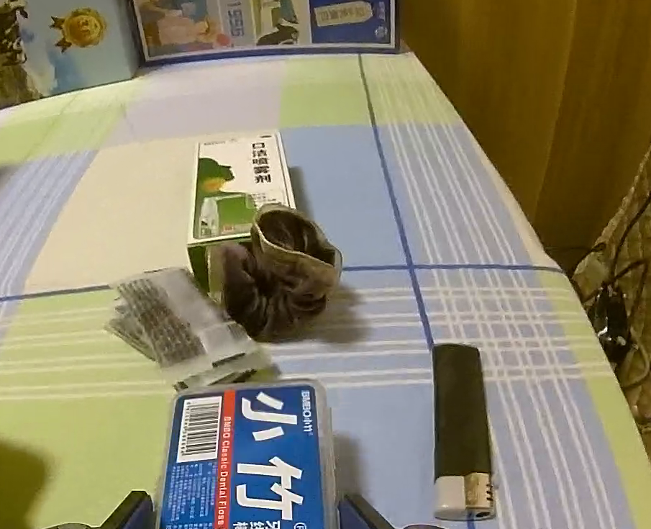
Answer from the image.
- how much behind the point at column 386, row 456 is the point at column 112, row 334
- approximately 5 centimetres
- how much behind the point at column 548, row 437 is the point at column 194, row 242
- approximately 5 centimetres
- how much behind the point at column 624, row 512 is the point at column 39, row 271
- approximately 12 centimetres
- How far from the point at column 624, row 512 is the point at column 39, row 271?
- approximately 33 centimetres
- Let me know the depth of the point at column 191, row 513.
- approximately 12 centimetres
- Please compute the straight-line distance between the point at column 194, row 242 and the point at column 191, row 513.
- approximately 16 centimetres
